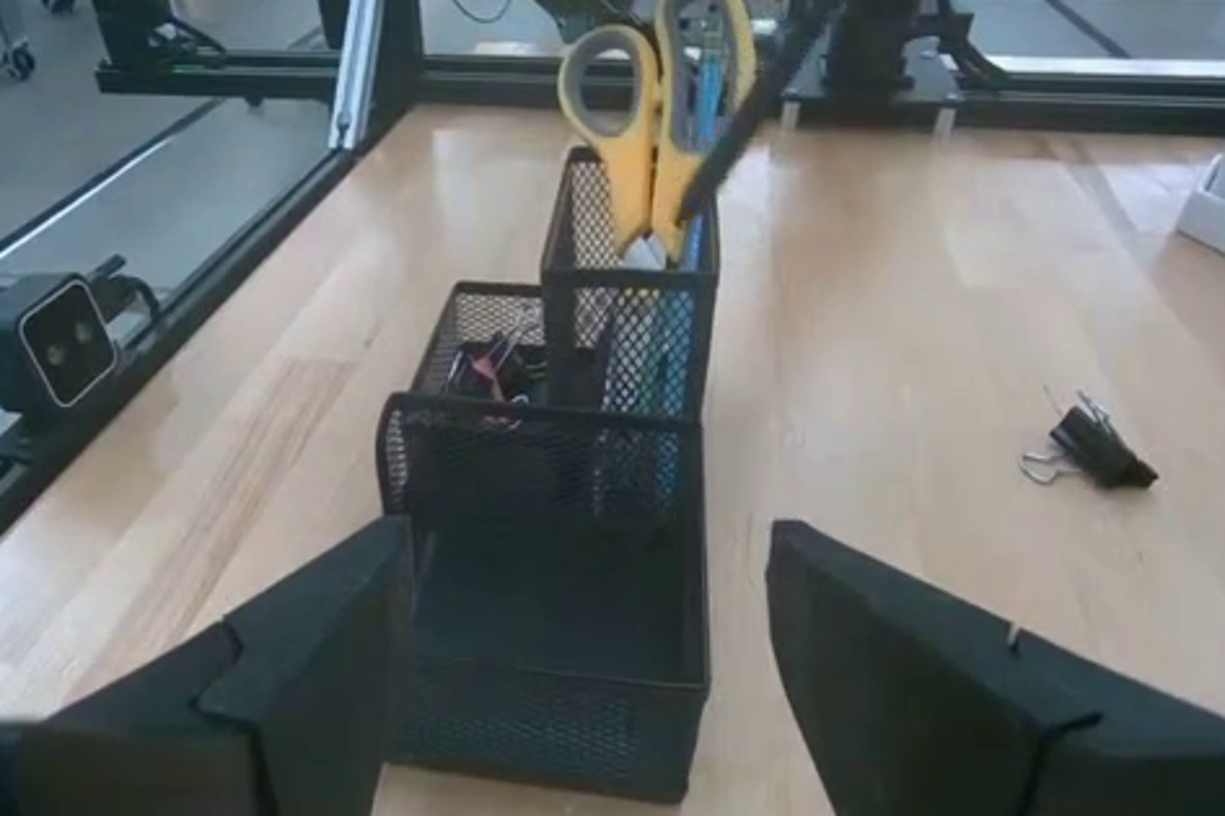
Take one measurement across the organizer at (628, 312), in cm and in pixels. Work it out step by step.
Actual size: about 5.3 cm
Opposite edges: (543, 273), (713, 292)
Size in the image = sqrt((713 - 543)^2 + (292 - 273)^2) = 171 px
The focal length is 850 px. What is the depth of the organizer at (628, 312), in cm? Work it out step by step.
Depth = focal length * actual size / size in the image = 850 * 5.3 / 171 = 26.3 cm
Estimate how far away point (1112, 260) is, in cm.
43.8
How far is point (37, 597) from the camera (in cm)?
28.2
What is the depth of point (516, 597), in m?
0.27
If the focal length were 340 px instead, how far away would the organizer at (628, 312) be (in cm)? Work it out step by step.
Depth = focal length * actual size / size in the image = 340 * 5.3 / 171 = 10.5 cm
